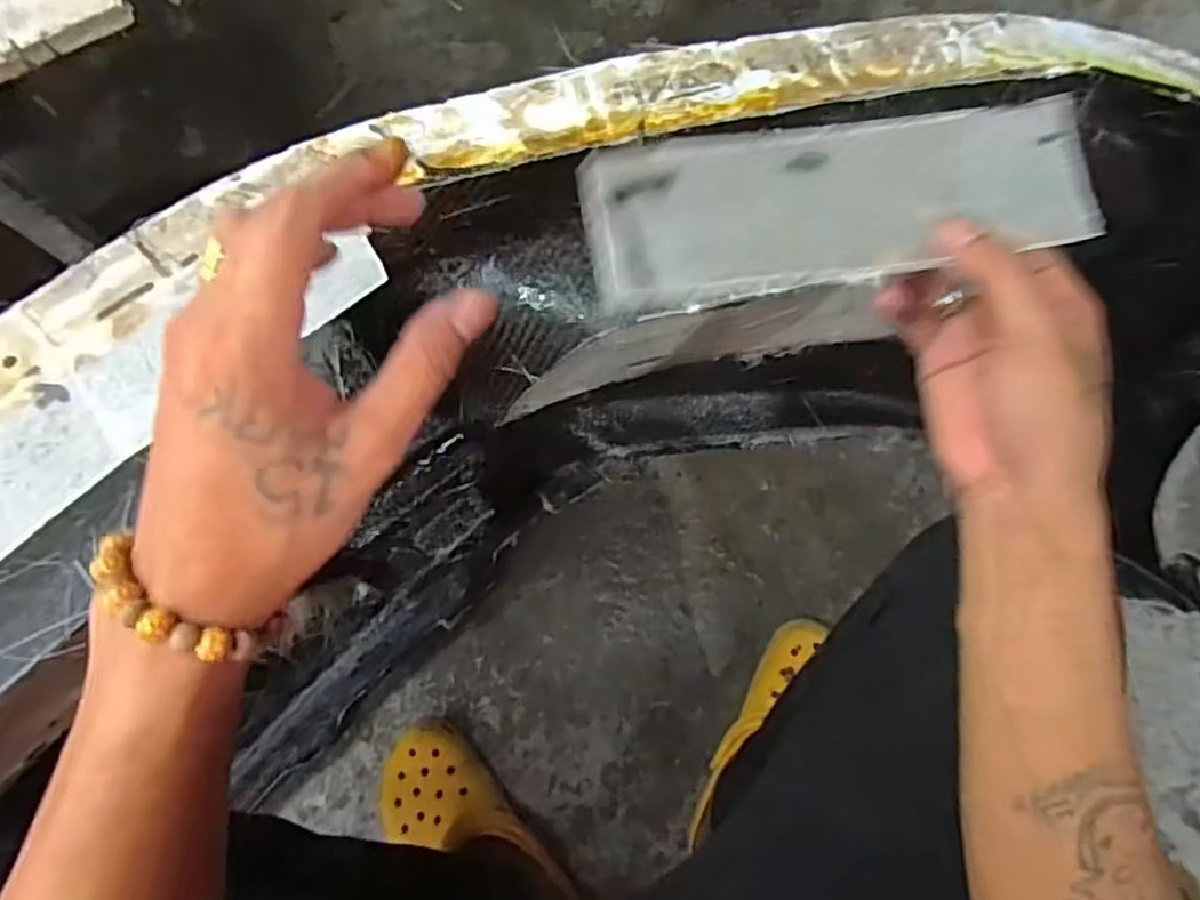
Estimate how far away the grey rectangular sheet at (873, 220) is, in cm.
32.0
